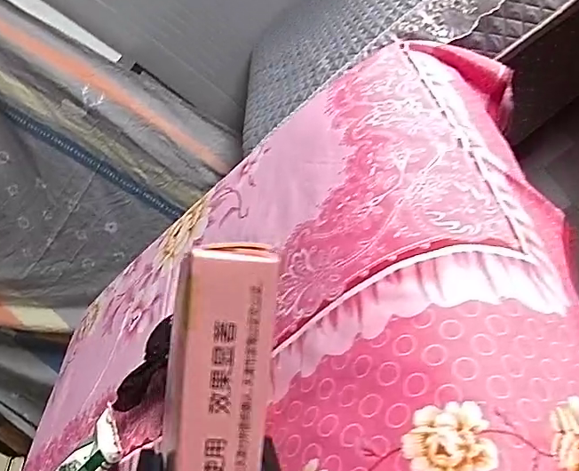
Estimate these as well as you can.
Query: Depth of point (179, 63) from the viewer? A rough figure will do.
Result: Roughly 2.0 m.
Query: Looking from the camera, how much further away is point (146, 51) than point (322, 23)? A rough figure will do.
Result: Around 0.5 m deeper.
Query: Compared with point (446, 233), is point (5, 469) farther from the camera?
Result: Yes.
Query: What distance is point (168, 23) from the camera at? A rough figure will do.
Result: Its depth is about 1.9 m.
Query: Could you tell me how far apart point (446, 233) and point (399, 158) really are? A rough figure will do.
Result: 0.1 m
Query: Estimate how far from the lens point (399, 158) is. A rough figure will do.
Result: Maybe 0.5 m.
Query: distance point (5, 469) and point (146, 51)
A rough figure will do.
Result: About 2.2 m apart.
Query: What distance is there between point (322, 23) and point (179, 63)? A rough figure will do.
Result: Somewhere around 0.8 m.
